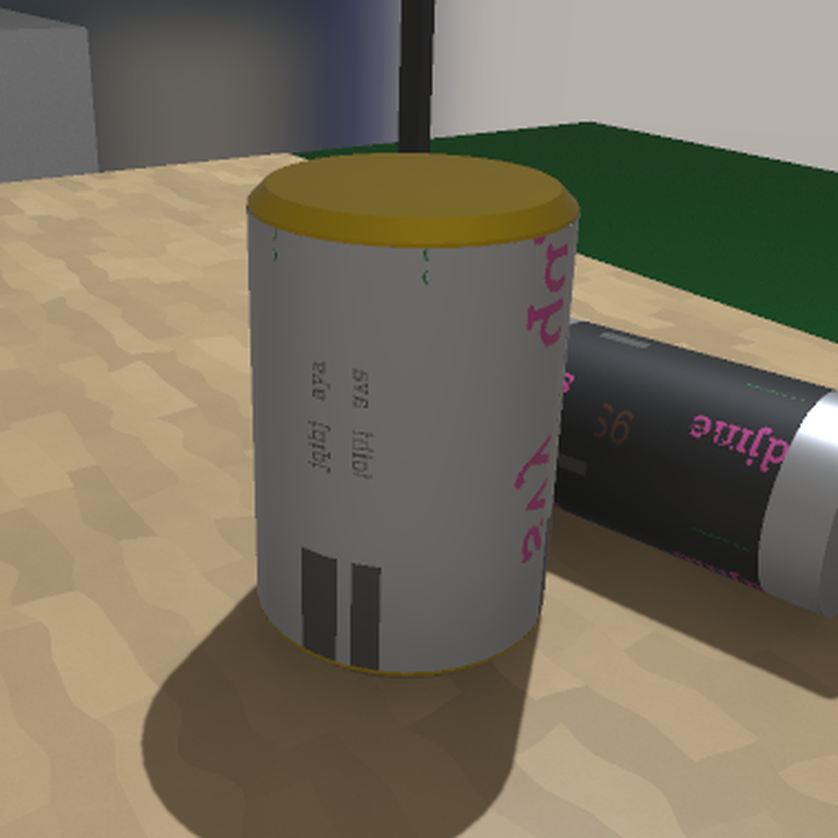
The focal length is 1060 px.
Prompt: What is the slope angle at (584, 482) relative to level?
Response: 80°

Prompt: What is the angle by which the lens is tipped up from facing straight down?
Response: 65°

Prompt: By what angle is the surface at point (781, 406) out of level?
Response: 21°

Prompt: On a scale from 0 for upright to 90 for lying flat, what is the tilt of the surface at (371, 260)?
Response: 0°

